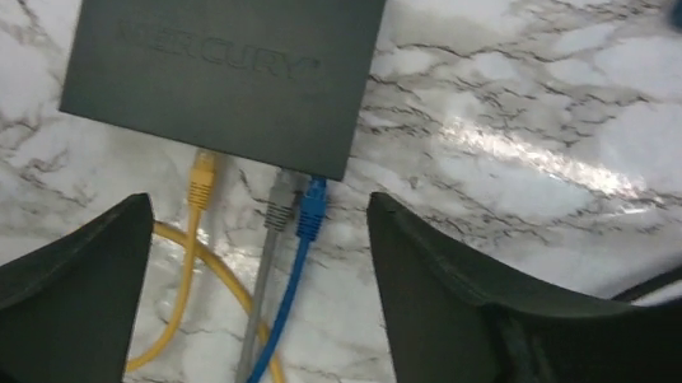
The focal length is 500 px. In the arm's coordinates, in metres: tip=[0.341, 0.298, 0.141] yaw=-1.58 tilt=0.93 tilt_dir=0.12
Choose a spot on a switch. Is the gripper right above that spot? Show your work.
Switch: pixel (224, 66)
Spot straight below the gripper: (303, 187)
Gap right in the image ≈ -0.038 m
Gap up in the image ≈ 0.062 m
Image right, in the arm's axes = (cos(yaw), sin(yaw)) = (cos(-1.58), sin(-1.58)) = (-0.009, -1.000)
Image up, in the arm's axes = (-sin(yaw), cos(yaw)) = (1.000, -0.009)
Move = gap right * image right + gap up * image up = -0.038 * (-0.009, -1.000) + 0.062 * (1.000, -0.009) = (0.062, 0.037) m
Goal = tip + move = (0.341, 0.298) + (0.062, 0.037) = (0.403, 0.335) m
Distance to move = sqrt(0.062^2 + 0.037^2) = 0.072 m
Lined up (within 0.02 m)? 0.072 >= 0.02, so no
